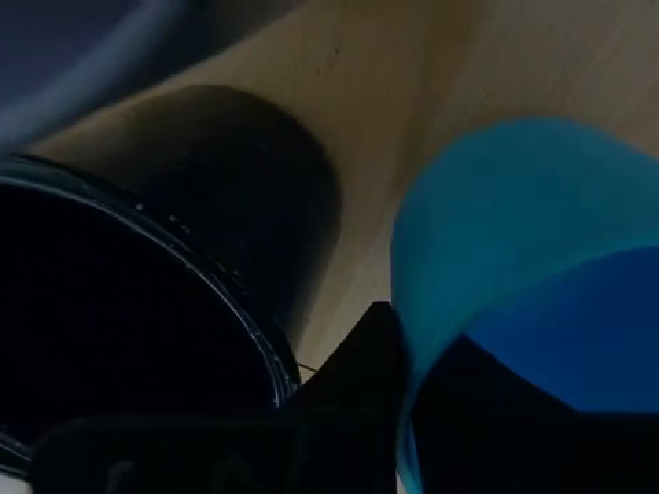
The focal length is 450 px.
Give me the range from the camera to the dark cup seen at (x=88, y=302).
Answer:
Roughly 14.0 centimeters from the viewpoint.
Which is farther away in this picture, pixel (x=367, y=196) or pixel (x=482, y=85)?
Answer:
Pixel (x=367, y=196) is more distant.
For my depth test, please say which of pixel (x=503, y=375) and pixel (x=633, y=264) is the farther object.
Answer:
The farther one is pixel (x=633, y=264).
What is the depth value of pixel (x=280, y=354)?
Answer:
The camera is 9.2 centimeters from pixel (x=280, y=354).
